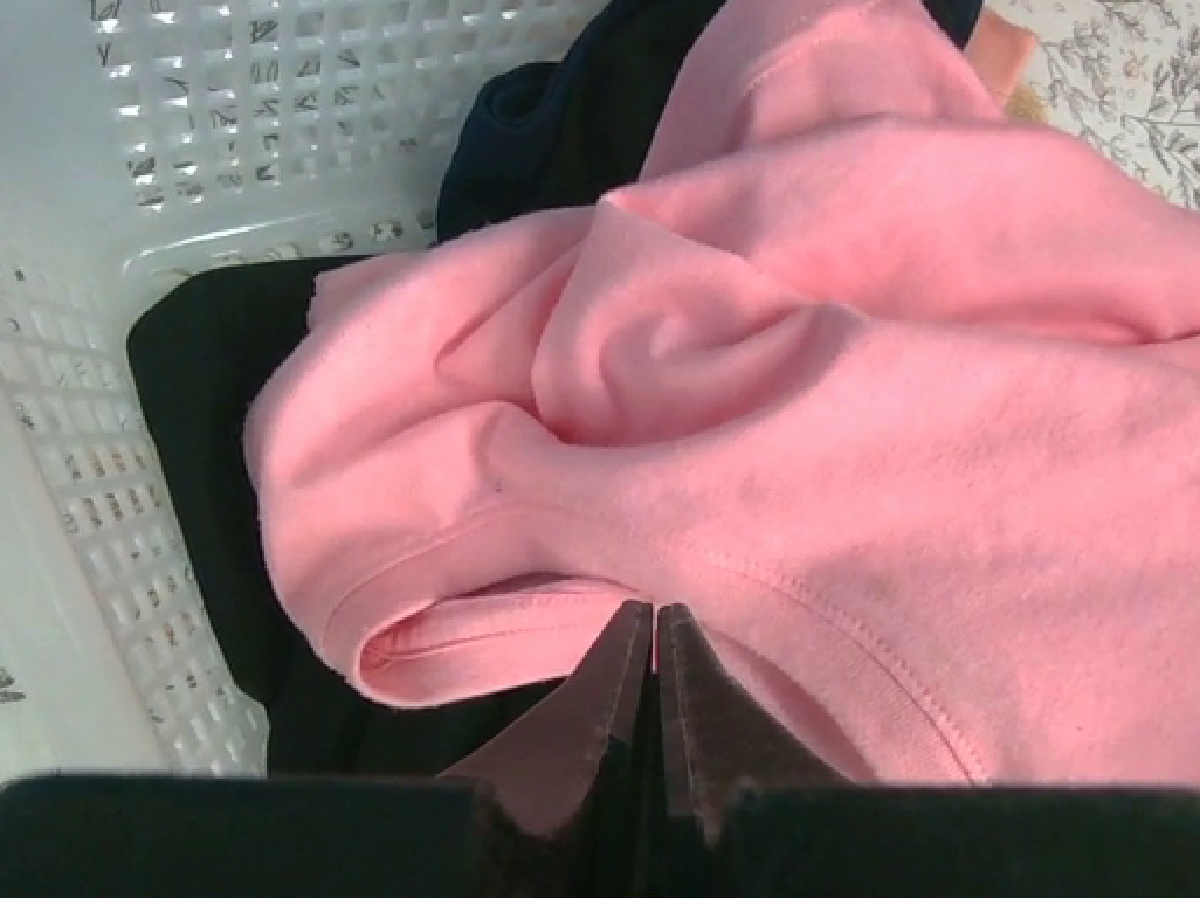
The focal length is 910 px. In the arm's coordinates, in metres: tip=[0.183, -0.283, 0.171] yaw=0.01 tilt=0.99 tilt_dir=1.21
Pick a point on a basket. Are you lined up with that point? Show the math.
Basket: pixel (148, 111)
Where the gripper would land, going straight down: (536, 602)
Error right in the picture ≈ -0.073 m
Error up in the picture ≈ 0.111 m
Picture right, in the arm's axes = (cos(yaw), sin(yaw)) = (cos(0.01), sin(0.01)) = (1.000, 0.010)
Picture up, in the arm's axes = (-sin(yaw), cos(yaw)) = (-0.010, 1.000)
Move = error right × picture right + error up × picture up = -0.073 × (1.000, 0.010) + 0.111 × (-0.010, 1.000) = (-0.074, 0.110) m
Goal = tip + move = (0.183, -0.283) + (-0.074, 0.110) = (0.109, -0.173) m
Length of the move = √((-0.074)² + 0.110²) = 0.133 m
Lined up (within 0.02 m)? 0.133 ≥ 0.02, so no
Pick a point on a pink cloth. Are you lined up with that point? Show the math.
Pink cloth: pixel (871, 387)
Where the gripper would land, going straight down: (536, 602)
Error right in the picture ≈ 0.045 m
Error up in the picture ≈ 0.042 m
Picture right, in the arm's axes = (cos(yaw), sin(yaw)) = (cos(0.01), sin(0.01)) = (1.000, 0.010)
Picture up, in the arm's axes = (-sin(yaw), cos(yaw)) = (-0.010, 1.000)
Move = error right × picture right + error up × picture up = 0.045 × (1.000, 0.010) + 0.042 × (-0.010, 1.000) = (0.045, 0.042) m
Goal = tip + move = (0.183, -0.283) + (0.045, 0.042) = (0.228, -0.241) m
Length of the move = √(0.045² + 0.042²) = 0.062 m
Lined up (within 0.02 m)? 0.062 ≥ 0.02, so no
